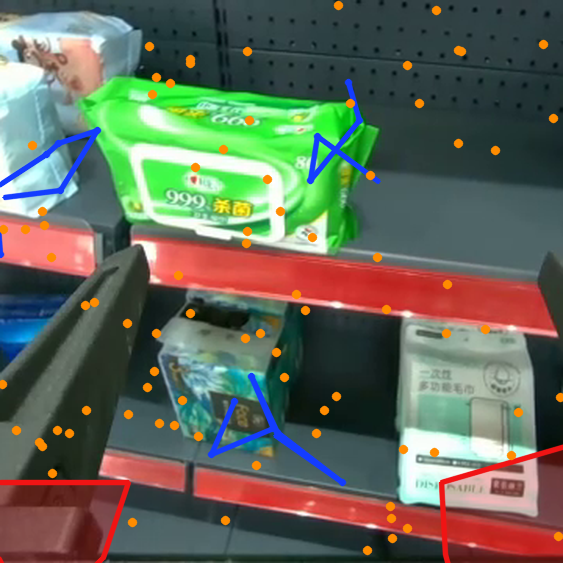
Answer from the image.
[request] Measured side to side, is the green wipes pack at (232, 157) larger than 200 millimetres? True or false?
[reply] False
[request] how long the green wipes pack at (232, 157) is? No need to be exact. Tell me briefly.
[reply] around 187 millimetres
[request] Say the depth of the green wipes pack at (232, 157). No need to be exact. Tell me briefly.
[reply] About 348 millimetres.
